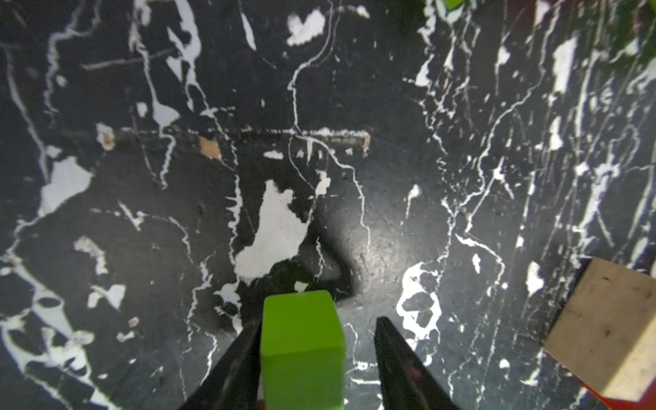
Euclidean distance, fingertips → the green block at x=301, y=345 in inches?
0.9 in
